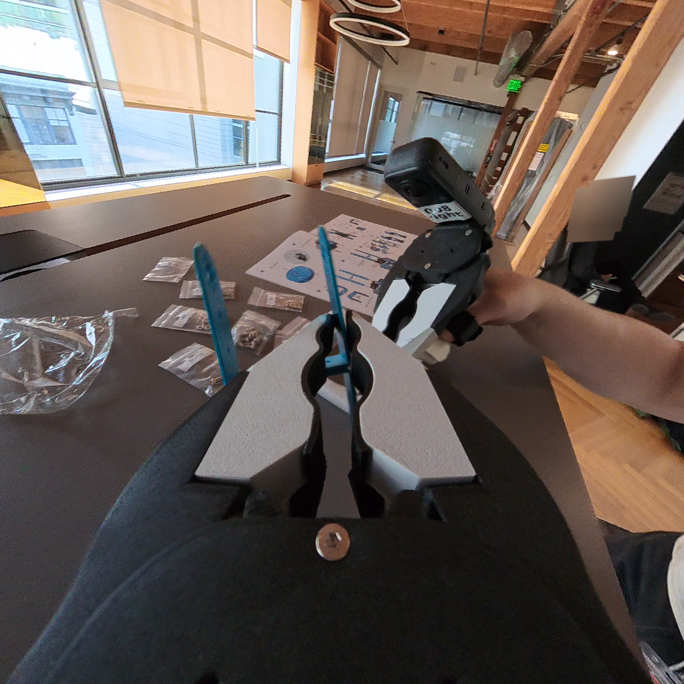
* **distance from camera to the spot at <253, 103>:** 14.8 ft
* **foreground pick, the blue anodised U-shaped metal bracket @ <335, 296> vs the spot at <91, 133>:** the blue anodised U-shaped metal bracket @ <335, 296>
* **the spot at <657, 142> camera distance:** 11.6 ft
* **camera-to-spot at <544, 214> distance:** 7.5 ft
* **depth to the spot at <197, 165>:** 13.8 ft
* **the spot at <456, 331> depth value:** 0.8 ft
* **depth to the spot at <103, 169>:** 10.3 ft
